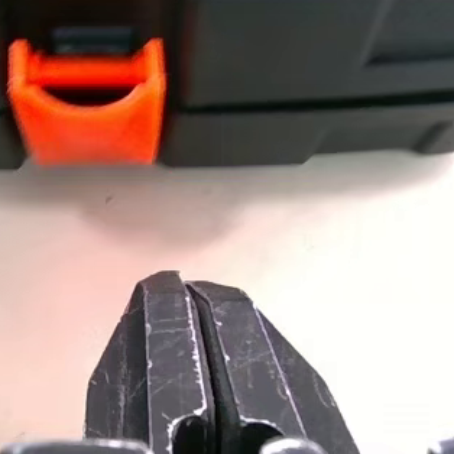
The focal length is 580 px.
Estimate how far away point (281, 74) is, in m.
0.118
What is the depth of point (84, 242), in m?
0.136
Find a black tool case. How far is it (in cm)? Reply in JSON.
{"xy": [275, 86], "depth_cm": 12.0}
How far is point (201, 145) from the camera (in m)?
0.135
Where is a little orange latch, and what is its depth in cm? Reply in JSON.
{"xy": [67, 135], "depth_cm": 11.4}
